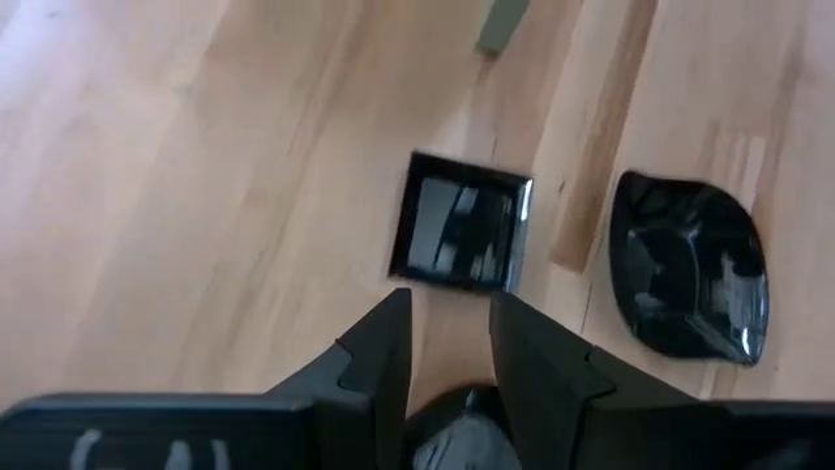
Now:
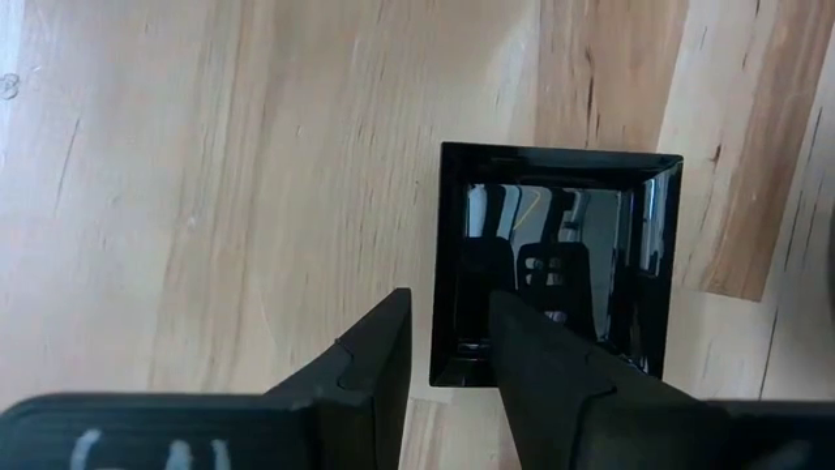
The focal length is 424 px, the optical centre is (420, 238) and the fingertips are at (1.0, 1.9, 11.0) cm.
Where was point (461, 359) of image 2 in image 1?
[409, 269]
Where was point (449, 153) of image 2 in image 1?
[415, 158]
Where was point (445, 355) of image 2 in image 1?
[399, 263]
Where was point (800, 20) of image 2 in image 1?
[612, 104]
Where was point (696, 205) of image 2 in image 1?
[548, 214]
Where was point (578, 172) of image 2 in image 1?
[481, 180]
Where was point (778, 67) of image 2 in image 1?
[596, 141]
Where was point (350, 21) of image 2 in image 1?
[370, 96]
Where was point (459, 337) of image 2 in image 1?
[408, 257]
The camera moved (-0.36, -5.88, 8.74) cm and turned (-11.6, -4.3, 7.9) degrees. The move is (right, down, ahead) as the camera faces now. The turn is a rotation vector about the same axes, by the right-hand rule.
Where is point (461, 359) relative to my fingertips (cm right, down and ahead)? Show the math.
In image 1: (409, 269)
Lens distortion: small
With the camera's turn undone = (409, 269) rotated by (11.6, 4.3, -7.9) degrees = (439, 182)
Parallax in y = 182 - 359 = -177 px
Pixels from centre = 182 - 238 = -56 px
Depth = (focal length * move down - pixels from centre * move ahead) / parallax = (424 * (-5.88) - (-56) * 8.74) / (-177) = (-2493.12 - (-489.44)) / (-177) = -2003.68 / (-177) = 11.3 cm
Right of the camera = (x - centre x) * depth / focal length = (461 - 420) * 11.3 / 424 = 1.1 cm
Down from the camera = (y - centre y) * depth / focal length = (359 - 238) * 11.3 / 424 = 3.2 cm
From the fingertips = (right, down, depth) - fingertips = (1.1, 3.2, 11.3) - (1.0, 1.9, 11.0) = (0.1, 1.3, 0.3) cm
Between the fingers? maybe
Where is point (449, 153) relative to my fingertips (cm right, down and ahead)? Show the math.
In image 1: (415, 158)
Lens distortion: small
With the camera's turn undone = (415, 158) rotated by (11.6, 4.3, -7.9) degrees = (430, 64)
Parallax in y = 64 - 153 = -89 px
Pixels from centre = 64 - 238 = -174 px
Depth = (focal length * move down - pixels from centre * move ahead) / parallax = (424 * (-5.88) - (-174) * 8.74) / (-89) = (-2493.12 - (-1520.76)) / (-89) = -972.36 / (-89) = 10.9 cm
Right of the camera = (x - centre x) * depth / focal length = (449 - 420) * 10.9 / 424 = 0.7 cm
Down from the camera = (y - centre y) * depth / focal length = (153 - 238) * 10.9 / 424 = -2.2 cm
From the fingertips = (right, down, depth) - fingertips = (0.7, -2.2, 10.9) - (1.0, 1.9, 11.0) = (-0.3, -4.1, -0.1) cm
Between the fingers? no
